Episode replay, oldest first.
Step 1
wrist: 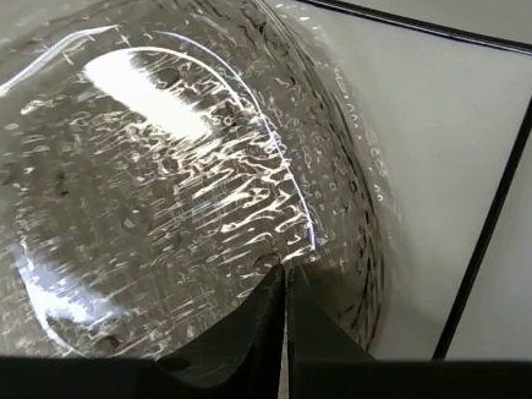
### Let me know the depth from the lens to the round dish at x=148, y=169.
The round dish at x=148, y=169 lies at roughly 6.0 inches from the camera.

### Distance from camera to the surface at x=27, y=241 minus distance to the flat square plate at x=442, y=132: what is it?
In this image, the surface at x=27, y=241 is behind the flat square plate at x=442, y=132 by roughly 1.3 inches.

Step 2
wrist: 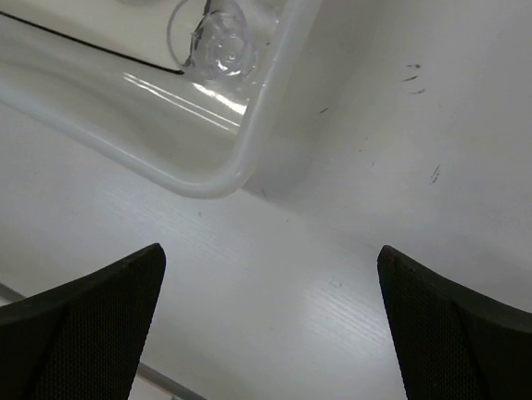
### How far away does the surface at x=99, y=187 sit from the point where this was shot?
Relative to the camera, the surface at x=99, y=187 sits at a depth of 15.6 inches.

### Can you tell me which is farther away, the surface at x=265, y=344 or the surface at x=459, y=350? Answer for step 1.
In terms of distance to the camera, between the surface at x=265, y=344 and the surface at x=459, y=350 the larger belongs to the surface at x=459, y=350.

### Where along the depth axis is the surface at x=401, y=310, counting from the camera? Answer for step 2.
The z-distance from the camera to the surface at x=401, y=310 is 4.6 inches.

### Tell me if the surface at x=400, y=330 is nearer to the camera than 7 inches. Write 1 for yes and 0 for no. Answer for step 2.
1

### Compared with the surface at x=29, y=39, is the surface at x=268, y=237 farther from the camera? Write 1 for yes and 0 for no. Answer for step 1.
0

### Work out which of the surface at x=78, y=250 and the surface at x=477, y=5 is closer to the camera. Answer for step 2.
Depth-wise, of the surface at x=78, y=250 and the surface at x=477, y=5, the nearer is the surface at x=477, y=5.

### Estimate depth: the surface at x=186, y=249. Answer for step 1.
The camera is separated from the surface at x=186, y=249 by 5.9 inches.

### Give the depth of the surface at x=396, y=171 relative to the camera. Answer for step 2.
The surface at x=396, y=171 is at a depth of 12.9 inches.

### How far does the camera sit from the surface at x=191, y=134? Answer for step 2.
Looking through the camera, the surface at x=191, y=134 is about 14.4 inches away.

